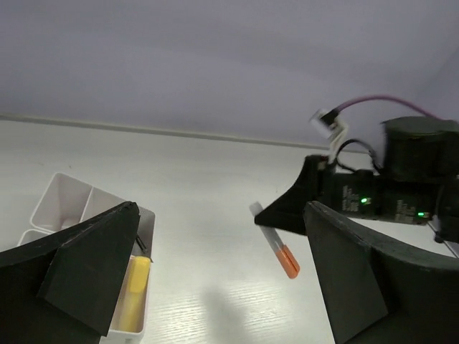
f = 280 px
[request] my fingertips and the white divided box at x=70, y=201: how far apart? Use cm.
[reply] The gap is 34.7 centimeters.
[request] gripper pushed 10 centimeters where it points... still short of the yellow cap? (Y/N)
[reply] N.
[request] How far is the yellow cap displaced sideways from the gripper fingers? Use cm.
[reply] It comes to 11.4 centimeters left.
